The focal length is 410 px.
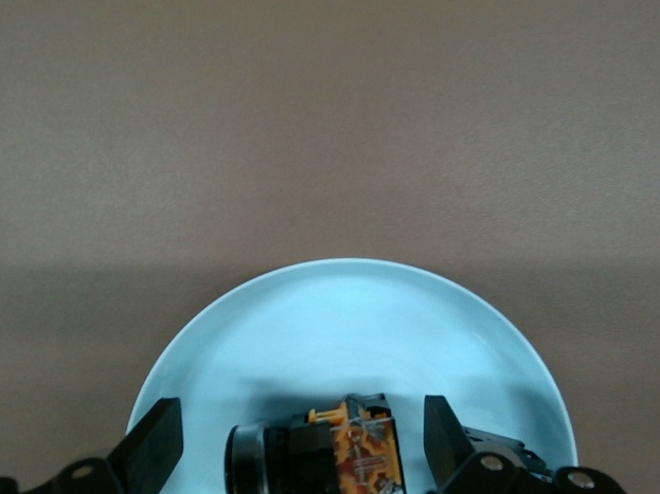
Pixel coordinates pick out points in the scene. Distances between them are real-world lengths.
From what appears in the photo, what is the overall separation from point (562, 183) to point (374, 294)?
9.8 centimetres

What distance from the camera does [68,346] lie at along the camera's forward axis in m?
0.185

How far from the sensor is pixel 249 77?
183 millimetres

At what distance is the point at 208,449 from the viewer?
7.12 inches

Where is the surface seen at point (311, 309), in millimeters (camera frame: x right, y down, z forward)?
(-8, 27, 180)

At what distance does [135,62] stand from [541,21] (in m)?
0.183

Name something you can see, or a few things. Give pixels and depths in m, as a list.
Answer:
- orange switch [349,458]: 0.146 m

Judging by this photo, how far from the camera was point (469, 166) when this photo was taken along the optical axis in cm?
18.3

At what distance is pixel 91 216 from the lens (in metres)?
0.185

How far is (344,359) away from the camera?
0.181m

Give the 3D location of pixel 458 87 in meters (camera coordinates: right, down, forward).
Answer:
(0.057, -0.071, 0.182)

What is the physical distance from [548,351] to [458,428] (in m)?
0.086

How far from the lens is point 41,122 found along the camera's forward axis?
0.605 ft

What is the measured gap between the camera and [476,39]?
18.2 cm

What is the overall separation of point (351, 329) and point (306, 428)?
0.156 feet
